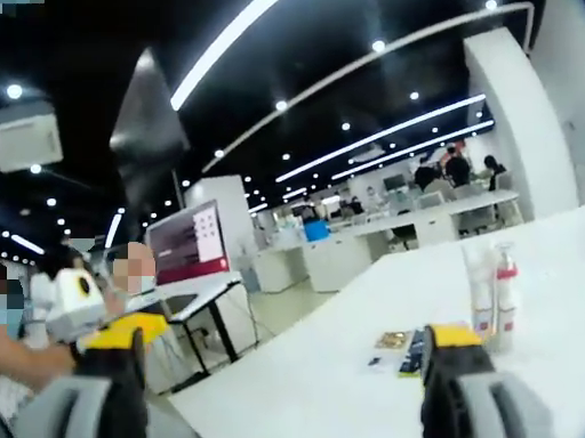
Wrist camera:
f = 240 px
The distance from the camera to point [355, 196] minus the distance to point [469, 189] comes out to 2.74 meters.
From the viewpoint of this photo, point [281, 78] is 2.69 meters away.
Judging by eye, point [303, 95] is 2.93 meters from the camera.
When point [351, 96] and point [304, 155] are compared by camera distance, the farther is point [304, 155].
The photo places point [343, 89] at a depth of 3.30 meters.
The Euclidean distance from point [469, 189] to point [343, 89] measures 2.40 meters.
